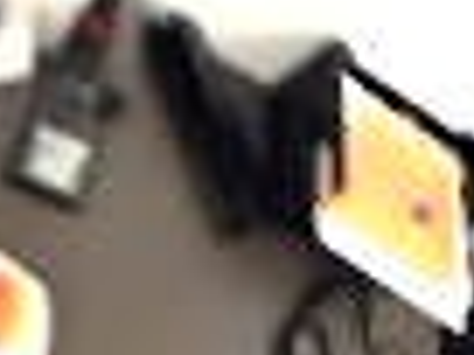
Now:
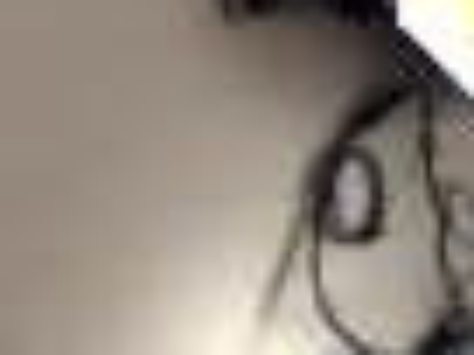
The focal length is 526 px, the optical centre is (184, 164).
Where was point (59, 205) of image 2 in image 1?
[117, 351]
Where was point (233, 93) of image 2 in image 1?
[221, 289]
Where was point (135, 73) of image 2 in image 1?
[162, 277]
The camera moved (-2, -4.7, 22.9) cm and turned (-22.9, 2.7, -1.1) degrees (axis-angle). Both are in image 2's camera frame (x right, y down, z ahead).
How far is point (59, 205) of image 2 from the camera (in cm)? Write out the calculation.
Same point in image 1: (117, 351)
Lens distortion: too large to triangulate
Depth by eye ≈ 28.8 cm
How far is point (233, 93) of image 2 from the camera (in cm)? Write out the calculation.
Same point in image 1: (221, 289)
Lens distortion: small
With the camera's turn undone = (221, 289) rotated by (22.9, -2.7, 1.1) degrees = (195, 76)
Parallax in x = 195 - 233 = -38 px
Pixels from centre = 195 - 184 = 11 px
Depth = (focal length * move right - pixels from centre * move ahead) / parallax = (526 * (-2) - 11 * 22.9) / (-38) = (-1052 - 251.9) / (-38) = -1303.9 / (-38) = 34.3 cm
